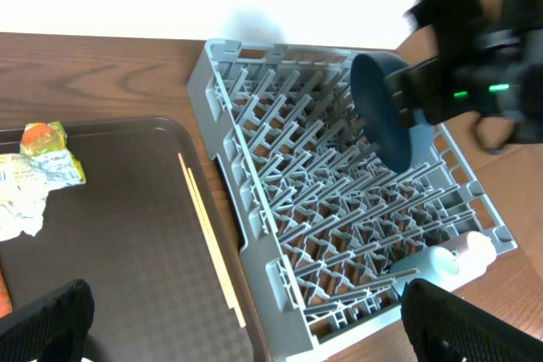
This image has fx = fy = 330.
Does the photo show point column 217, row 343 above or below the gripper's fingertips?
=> Below
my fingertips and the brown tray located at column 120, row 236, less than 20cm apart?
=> Nope
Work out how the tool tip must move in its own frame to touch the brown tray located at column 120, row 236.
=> Left 16.7cm, down 17.8cm, forward 27.6cm
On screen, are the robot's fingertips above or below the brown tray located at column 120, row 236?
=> Below
